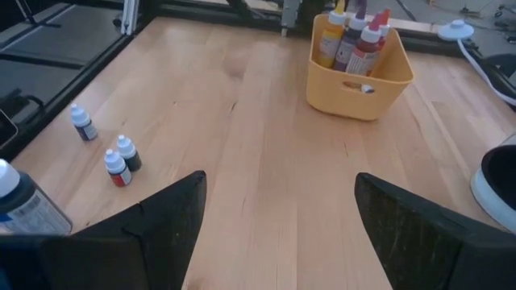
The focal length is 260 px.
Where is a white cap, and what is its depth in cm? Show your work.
Location: (124, 143)
Edge pixels: (122, 135), (129, 157)
Span in the image = √((129 − 122)² + (157 − 135)²) = 23 px
True span ≈ 2.4 cm
Depth = focal length × true span / span in the image = 260 × 2.4 / 23 = 27.1 cm
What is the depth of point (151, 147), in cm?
32.3
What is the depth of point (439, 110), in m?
0.431
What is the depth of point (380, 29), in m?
0.386
